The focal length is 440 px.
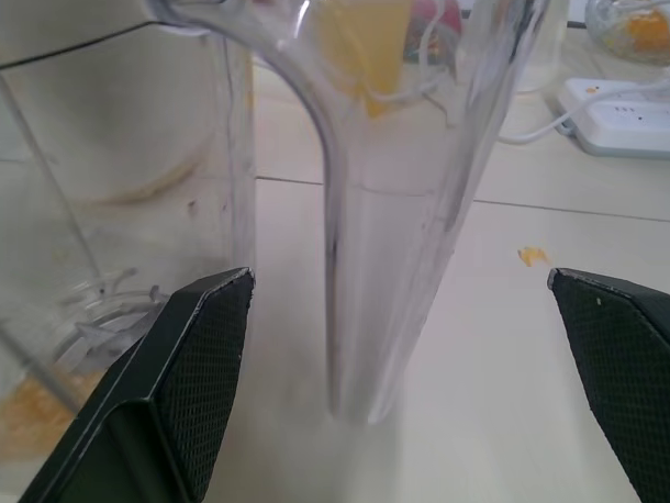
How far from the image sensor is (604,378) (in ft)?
0.26

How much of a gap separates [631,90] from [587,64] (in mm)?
105

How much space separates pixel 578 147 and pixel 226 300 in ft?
1.20

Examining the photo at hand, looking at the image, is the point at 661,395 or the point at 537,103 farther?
the point at 537,103

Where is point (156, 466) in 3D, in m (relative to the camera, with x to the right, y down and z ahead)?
(-0.025, 0.030, 0.060)

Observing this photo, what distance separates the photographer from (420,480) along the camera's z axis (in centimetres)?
15.9

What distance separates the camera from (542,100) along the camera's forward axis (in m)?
0.39

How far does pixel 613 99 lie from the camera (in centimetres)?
37.1

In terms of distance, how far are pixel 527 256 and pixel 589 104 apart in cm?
19.5

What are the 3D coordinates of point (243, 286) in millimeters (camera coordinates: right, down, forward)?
(-20, 8, 95)

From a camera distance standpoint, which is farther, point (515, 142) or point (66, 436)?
point (515, 142)

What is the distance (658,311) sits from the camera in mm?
72

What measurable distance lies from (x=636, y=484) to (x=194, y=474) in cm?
7.1

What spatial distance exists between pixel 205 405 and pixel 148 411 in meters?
0.01

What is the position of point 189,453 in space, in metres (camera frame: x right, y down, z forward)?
(-0.022, 0.030, 0.064)

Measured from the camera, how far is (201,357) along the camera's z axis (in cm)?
6.9

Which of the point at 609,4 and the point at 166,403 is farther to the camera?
the point at 609,4

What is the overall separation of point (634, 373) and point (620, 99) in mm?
391

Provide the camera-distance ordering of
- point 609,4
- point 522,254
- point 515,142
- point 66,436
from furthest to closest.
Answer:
point 609,4
point 515,142
point 522,254
point 66,436

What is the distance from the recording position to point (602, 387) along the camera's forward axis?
81 mm

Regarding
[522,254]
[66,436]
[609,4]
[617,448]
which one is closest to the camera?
[66,436]

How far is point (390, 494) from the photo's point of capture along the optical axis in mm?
155

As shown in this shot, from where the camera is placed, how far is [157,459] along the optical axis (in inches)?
2.36
